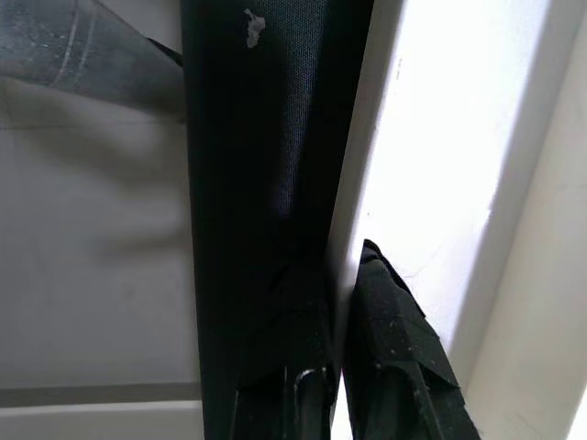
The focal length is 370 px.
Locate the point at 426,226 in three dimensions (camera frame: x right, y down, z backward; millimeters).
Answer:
(46, 4, -130)

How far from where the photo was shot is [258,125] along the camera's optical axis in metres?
0.101

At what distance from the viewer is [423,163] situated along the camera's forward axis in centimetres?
12.3

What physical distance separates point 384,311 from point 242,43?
0.075 m

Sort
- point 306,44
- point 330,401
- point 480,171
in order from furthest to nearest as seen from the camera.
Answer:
point 480,171 → point 306,44 → point 330,401

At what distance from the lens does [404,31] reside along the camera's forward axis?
0.213ft

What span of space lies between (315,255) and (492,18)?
0.303 ft

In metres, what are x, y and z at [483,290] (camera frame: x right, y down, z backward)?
(0.076, 0.030, -0.148)

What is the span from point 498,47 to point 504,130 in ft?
0.091

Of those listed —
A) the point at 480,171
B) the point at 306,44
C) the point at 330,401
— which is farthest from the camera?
the point at 480,171

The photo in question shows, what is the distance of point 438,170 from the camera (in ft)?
0.412

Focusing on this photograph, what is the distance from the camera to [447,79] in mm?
116

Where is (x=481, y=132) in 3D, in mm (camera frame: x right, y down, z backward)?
(64, -29, -127)

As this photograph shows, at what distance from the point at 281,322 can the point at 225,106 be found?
2.44 inches

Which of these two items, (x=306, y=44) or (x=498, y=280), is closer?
(x=306, y=44)

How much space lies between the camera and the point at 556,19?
12.0 centimetres

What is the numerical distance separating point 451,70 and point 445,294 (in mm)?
81

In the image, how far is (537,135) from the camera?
13.4cm

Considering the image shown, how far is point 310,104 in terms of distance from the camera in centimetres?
9.9

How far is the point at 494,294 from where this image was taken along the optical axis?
151mm

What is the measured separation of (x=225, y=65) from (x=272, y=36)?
0.048 feet

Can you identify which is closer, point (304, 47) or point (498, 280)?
point (304, 47)
